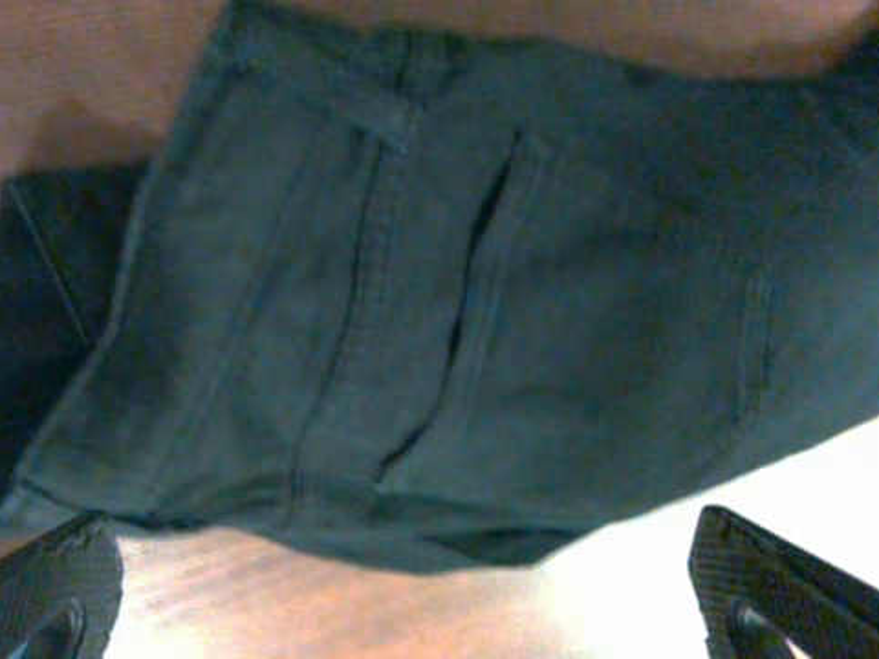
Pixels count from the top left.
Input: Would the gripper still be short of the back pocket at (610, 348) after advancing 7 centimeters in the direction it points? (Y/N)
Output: Y
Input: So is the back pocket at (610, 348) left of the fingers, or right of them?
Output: right
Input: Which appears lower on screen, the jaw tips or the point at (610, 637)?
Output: the point at (610, 637)
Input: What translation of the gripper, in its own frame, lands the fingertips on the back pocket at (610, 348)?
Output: right by 9.5 centimeters, down by 5.9 centimeters and forward by 17.8 centimeters
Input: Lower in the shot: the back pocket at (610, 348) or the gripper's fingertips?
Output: the gripper's fingertips
